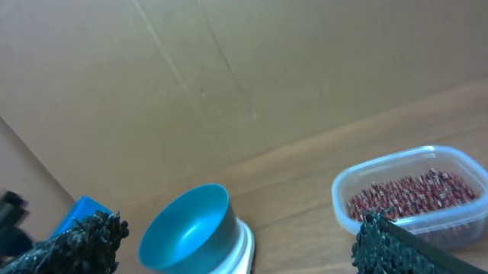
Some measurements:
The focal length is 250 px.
Question: How much should the hand move in the plane at right angles to the fingers to point right at the blue bowl at pixel (191, 236)? I need it in inches. Count right and up as positive.
Answer: (-3.8, -11.3)

Question: Robot, how far forward along the gripper's axis is the blue bowl at pixel (191, 236) from your fingertips? I need it in inches.
Answer: 10.4

